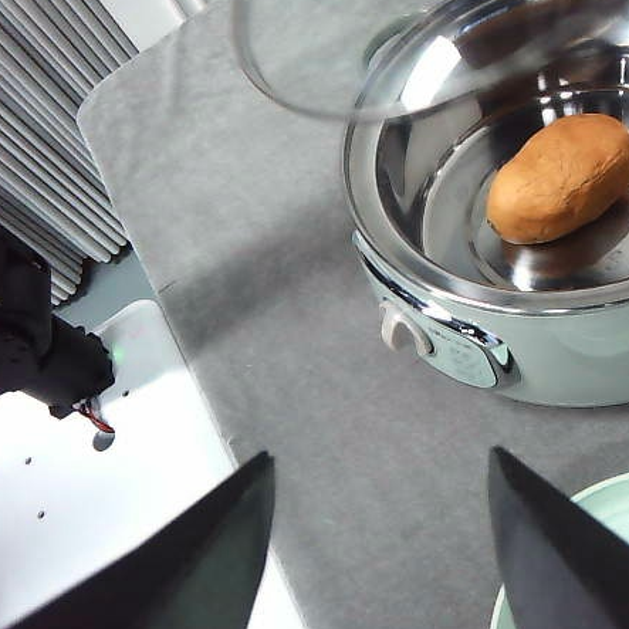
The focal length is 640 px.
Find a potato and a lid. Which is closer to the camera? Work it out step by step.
Potato: at (575, 166), depth ~ 35.3 cm
Lid: at (314, 39), depth ~ 64.4 cm
Comparison: 35.3 < 64.4
Closer: potato
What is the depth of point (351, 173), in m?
0.367
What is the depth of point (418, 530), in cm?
39.0
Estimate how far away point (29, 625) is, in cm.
7.0
